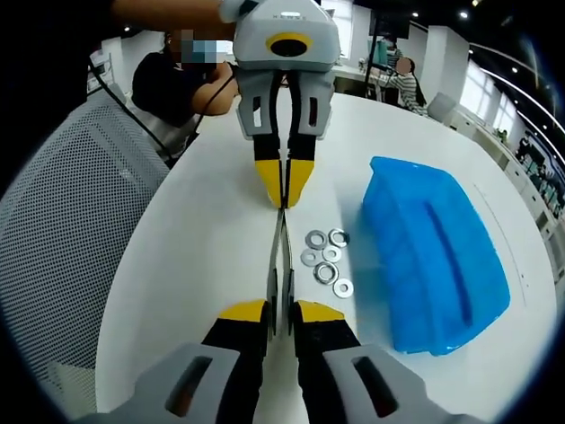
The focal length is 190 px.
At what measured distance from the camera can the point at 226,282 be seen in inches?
5.16

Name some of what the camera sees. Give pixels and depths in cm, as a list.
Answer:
- tweezers [273, 267]: 14.2 cm
- blue container [435, 257]: 14.3 cm

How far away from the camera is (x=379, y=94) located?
5.410 feet

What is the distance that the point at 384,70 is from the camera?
117.0 cm

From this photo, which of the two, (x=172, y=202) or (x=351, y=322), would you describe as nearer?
(x=351, y=322)

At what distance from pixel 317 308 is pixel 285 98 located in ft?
1.70

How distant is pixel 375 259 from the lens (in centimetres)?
14.7

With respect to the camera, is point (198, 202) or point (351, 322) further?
point (198, 202)

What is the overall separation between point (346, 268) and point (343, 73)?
2.14m

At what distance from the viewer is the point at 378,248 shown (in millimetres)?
149

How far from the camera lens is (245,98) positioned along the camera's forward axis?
13.5 centimetres

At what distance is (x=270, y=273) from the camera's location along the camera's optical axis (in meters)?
0.14

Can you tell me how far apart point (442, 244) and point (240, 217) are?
219 millimetres

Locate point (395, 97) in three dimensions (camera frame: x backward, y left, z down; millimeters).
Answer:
(-1623, -1311, -1345)

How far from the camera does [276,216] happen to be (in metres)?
0.18

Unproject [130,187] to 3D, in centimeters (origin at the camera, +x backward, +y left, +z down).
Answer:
(-18.0, 18.9, -3.2)

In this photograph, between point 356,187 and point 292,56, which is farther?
point 356,187

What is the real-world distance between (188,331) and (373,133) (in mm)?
413
